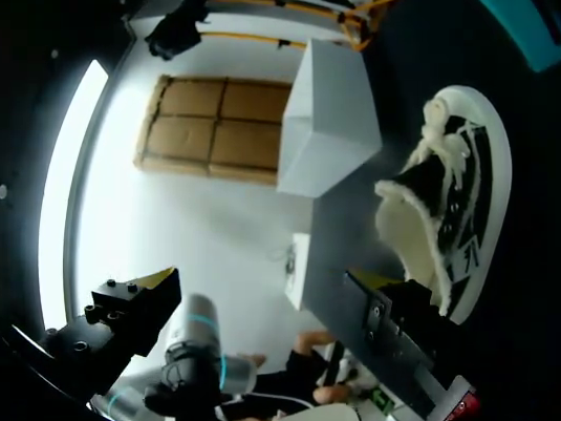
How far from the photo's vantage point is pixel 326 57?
0.404 metres

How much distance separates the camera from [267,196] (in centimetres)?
159.7

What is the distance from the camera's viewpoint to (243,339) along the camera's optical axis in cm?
149.2

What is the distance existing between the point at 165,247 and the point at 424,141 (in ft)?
5.477

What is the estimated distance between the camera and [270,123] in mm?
1482

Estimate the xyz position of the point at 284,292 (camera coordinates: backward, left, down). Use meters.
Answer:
(-1.567, -0.038, 0.605)

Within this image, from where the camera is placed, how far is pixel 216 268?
1.513 metres

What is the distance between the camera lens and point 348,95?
38.8 centimetres

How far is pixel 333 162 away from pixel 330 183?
0.424ft

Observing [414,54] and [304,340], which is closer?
[414,54]

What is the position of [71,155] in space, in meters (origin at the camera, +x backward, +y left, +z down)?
(-1.124, 1.631, -0.395)

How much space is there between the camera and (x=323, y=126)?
35.9 centimetres

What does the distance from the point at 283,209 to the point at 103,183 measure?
154.6 cm

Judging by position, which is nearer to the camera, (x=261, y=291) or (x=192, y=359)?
(x=192, y=359)

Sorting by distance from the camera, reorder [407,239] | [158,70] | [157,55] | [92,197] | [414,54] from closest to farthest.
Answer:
1. [407,239]
2. [414,54]
3. [157,55]
4. [92,197]
5. [158,70]

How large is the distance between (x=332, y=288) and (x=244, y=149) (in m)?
1.170

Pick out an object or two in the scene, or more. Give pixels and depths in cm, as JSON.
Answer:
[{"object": "sneaker", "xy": [450, 191], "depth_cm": 13.2}]

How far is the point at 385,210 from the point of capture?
0.207 meters
